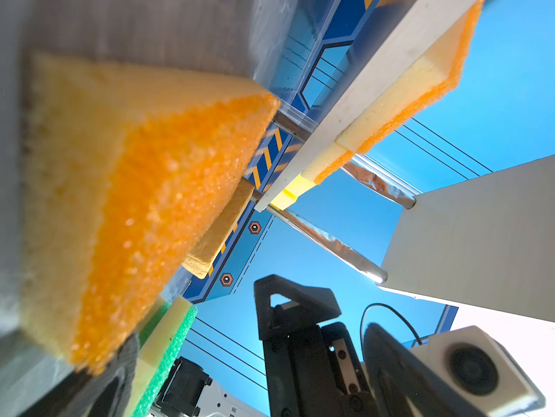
Say which is nearer to the lens: the spot at pixel column 435, row 181 or the spot at pixel column 376, row 56. Tell me briefly. -> The nearer one is the spot at pixel column 376, row 56.
Give me the depth of the spot at pixel column 165, row 326. Tell me briefly. -> 15.9 centimeters.
Next, the distance between the spot at pixel column 165, row 326 and the spot at pixel column 519, row 375. Tell me briefly. -> They're about 19.4 centimeters apart.
Let me know the depth of the spot at pixel column 440, row 129. Tell me briefly. -> Around 66.6 centimeters.
Please estimate how far the spot at pixel column 440, row 129 lies from the spot at pixel column 376, row 56. Tell me briefly. -> Straight line: 68.6 centimeters.
Which is the more distant of the spot at pixel column 519, row 375 and the spot at pixel column 521, row 303? Tell me briefly. -> Farther: the spot at pixel column 521, row 303
how far is it the spot at pixel column 521, row 303 to the spot at pixel column 435, row 181
Tell me briefly. -> It comes to 67.4 centimeters.
What depth would a depth sensor at the camera report for the spot at pixel column 30, row 364? Tell me briefly. -> Roughly 6.6 centimeters from the viewpoint.
